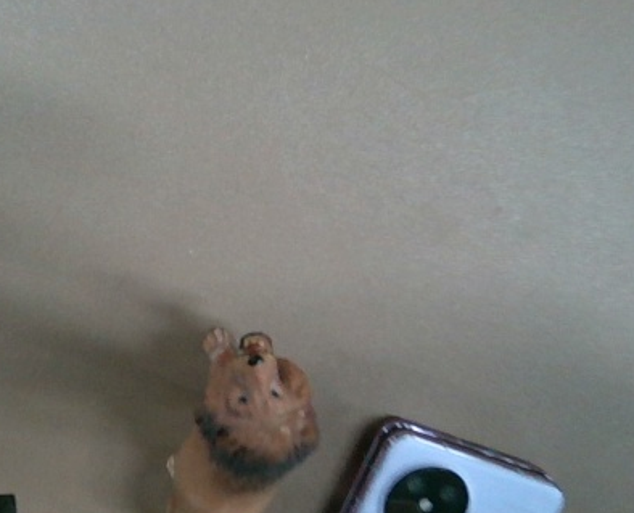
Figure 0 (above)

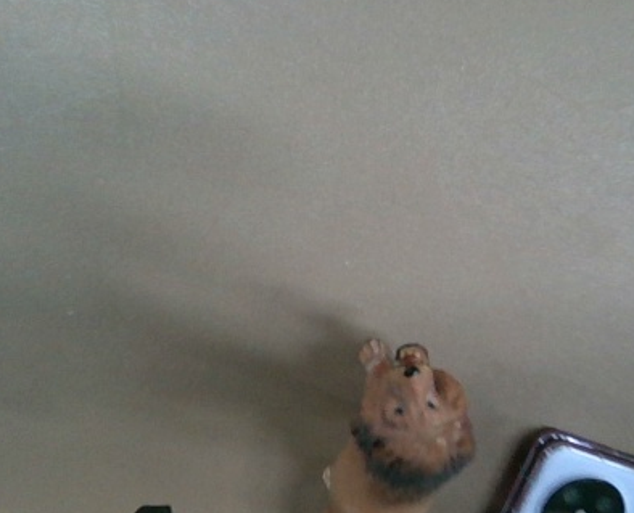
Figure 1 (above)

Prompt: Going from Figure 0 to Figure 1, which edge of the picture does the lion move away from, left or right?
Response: Left

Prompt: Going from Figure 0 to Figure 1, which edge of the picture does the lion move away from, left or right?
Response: Left

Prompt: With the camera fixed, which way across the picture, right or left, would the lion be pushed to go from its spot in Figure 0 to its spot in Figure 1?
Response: Right

